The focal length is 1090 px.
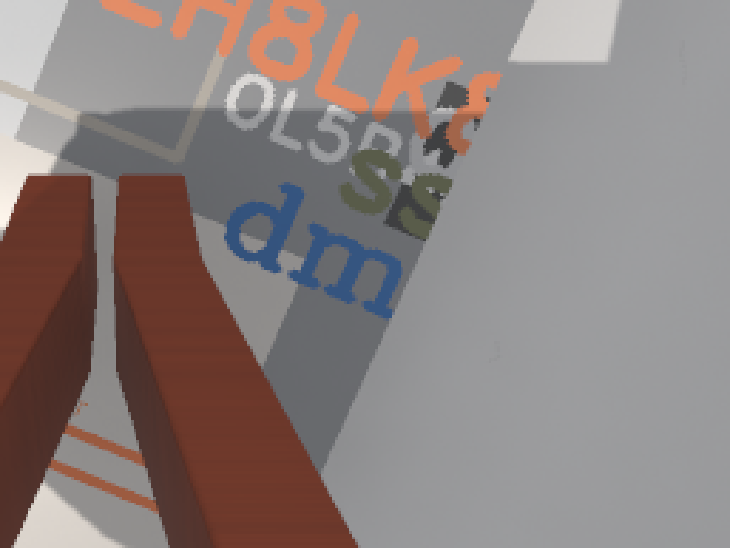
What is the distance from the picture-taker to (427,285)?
200mm

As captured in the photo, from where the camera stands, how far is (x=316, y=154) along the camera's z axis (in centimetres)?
17.1

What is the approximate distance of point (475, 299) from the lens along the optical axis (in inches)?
7.94

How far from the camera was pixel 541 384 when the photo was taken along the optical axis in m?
0.207

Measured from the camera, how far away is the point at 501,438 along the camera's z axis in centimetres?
20.9

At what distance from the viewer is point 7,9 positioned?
159 millimetres

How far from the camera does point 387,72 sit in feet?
0.555

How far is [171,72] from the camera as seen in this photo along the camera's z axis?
165 mm
